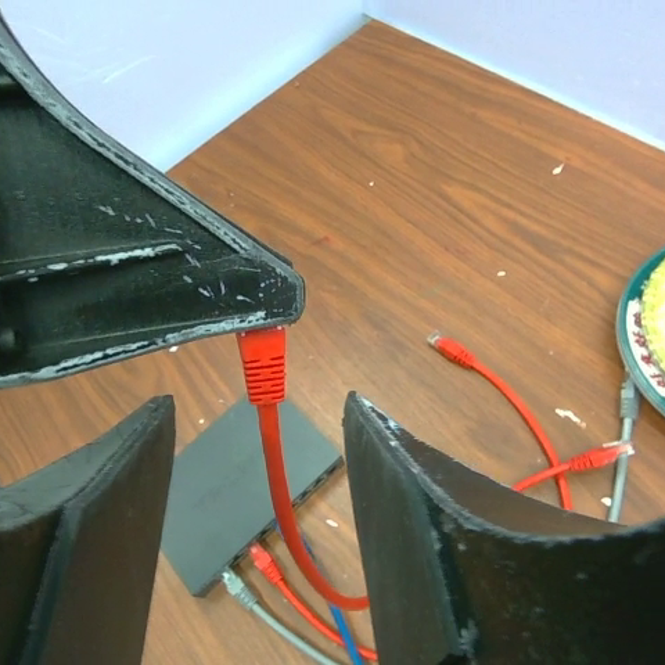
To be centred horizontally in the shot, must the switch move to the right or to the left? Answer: right
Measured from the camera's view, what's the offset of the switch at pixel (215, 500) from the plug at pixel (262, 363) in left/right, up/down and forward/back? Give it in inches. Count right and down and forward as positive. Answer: [-1.5, 4.9, 11.6]
